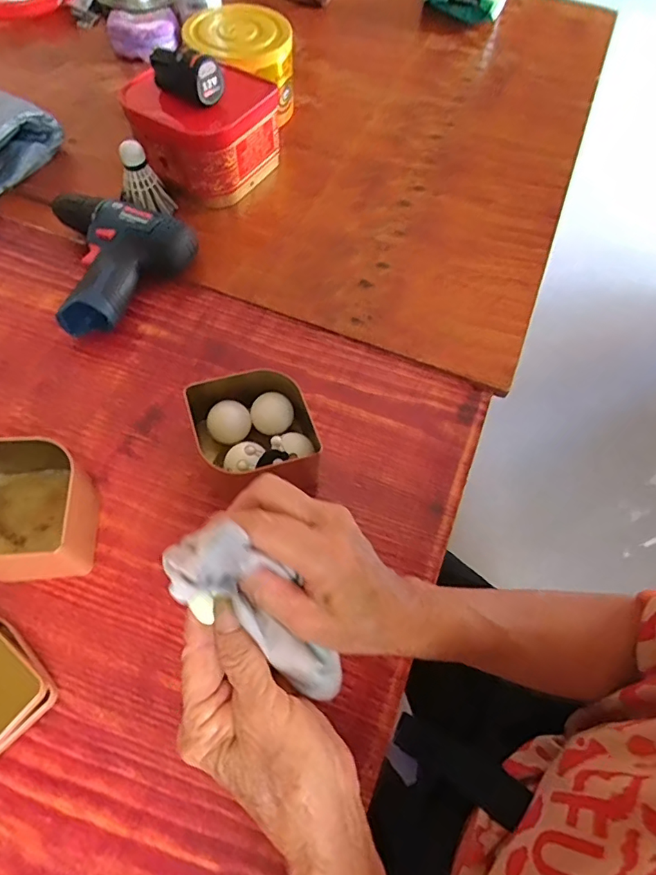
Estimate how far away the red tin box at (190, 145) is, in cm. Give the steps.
Edges: (121, 105), (278, 105)
Actual span ≈ 18.9 cm
Span in the image = 278 - 121 = 157 px
Focal length ≈ 510 px
Depth = focal length × actual span / span in the image = 510 × 18.9 / 157 = 61.4 cm
